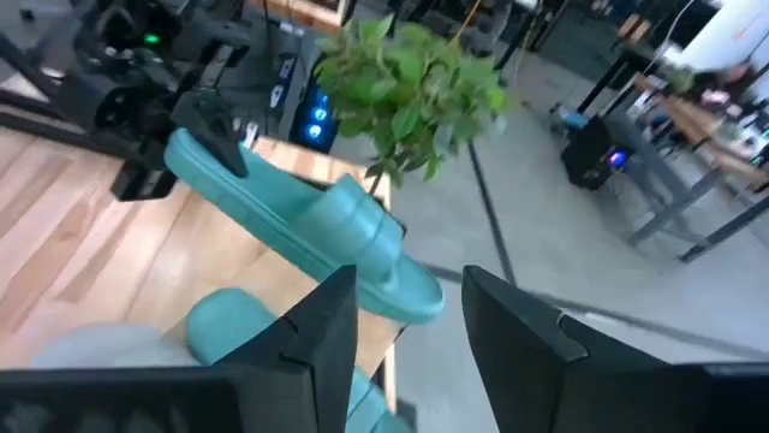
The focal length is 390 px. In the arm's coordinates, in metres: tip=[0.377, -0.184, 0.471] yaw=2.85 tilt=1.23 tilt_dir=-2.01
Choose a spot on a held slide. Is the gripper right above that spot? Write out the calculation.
Held slide: pixel (300, 229)
Spot straight below the gripper: below the picture
Gap right in the picture ≈ -0.020 m
Gap up in the picture ≈ 0.140 m
Picture right, in the arm's axes = (cos(yaw), sin(yaw)) = (cos(2.85), sin(2.85)) = (-0.958, 0.287)
Picture up, in the arm's axes = (-sin(yaw), cos(yaw)) = (-0.287, -0.958)
Move = gap right · picture right + gap up · picture up = -0.020 · (-0.958, 0.287) + 0.140 · (-0.287, -0.958) = (-0.021, -0.140) m
New position = tip + move = (0.377, -0.184) + (-0.021, -0.140) = (0.356, -0.324) m
Length of the move = √((-0.021)² + (-0.140)²) = 0.142 m
Lined up (within 0.02 m)? 0.142 ≥ 0.02, so no
